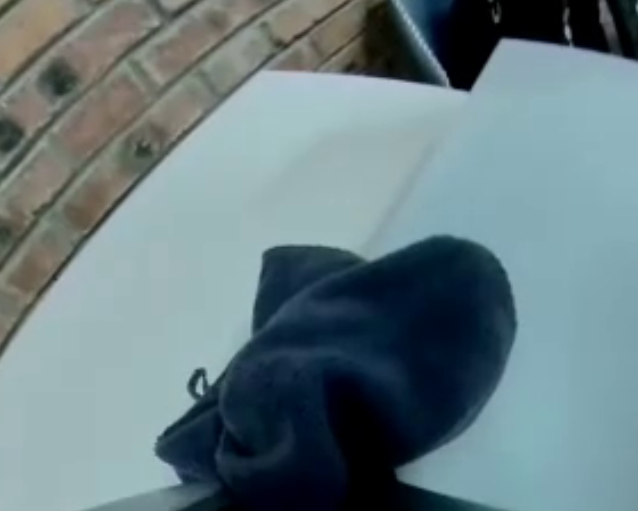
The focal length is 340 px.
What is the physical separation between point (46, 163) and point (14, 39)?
0.13 m

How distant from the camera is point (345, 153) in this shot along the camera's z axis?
288 mm

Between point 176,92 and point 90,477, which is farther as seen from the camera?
point 176,92

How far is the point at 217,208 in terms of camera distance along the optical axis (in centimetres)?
30.4

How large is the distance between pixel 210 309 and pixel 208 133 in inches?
9.58

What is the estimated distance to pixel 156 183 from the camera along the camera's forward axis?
0.37 meters

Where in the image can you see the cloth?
(347, 395)

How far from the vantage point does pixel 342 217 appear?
24.9cm

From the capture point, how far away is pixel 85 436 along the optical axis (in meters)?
0.21

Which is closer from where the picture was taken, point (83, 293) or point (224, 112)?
point (83, 293)

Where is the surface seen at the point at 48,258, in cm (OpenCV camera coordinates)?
(-30.8, -0.6, 33.0)

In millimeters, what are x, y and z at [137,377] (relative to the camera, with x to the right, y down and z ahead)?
(-137, 90, 227)

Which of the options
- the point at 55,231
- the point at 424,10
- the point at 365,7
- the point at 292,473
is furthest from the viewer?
the point at 365,7

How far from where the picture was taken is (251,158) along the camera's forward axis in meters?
0.33

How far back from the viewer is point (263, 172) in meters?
0.31

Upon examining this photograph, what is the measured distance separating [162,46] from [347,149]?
0.25 metres

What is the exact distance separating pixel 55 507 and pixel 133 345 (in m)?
0.15

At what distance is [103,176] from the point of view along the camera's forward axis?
35.1cm
